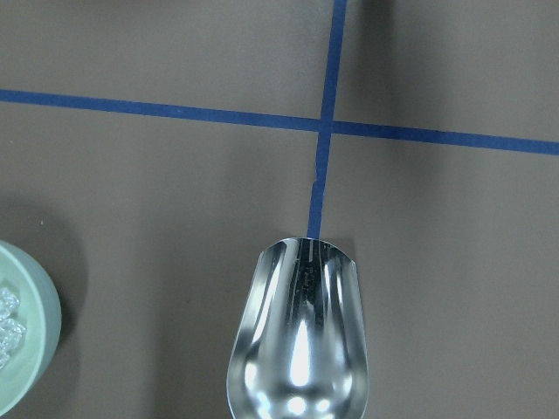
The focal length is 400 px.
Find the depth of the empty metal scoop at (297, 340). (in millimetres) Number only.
287
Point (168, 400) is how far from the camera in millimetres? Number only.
325
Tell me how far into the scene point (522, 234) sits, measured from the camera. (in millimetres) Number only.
312
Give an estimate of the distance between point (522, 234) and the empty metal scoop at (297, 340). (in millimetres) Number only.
192
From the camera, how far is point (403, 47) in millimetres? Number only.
320
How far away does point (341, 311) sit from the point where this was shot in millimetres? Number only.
296
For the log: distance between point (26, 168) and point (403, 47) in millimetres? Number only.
323
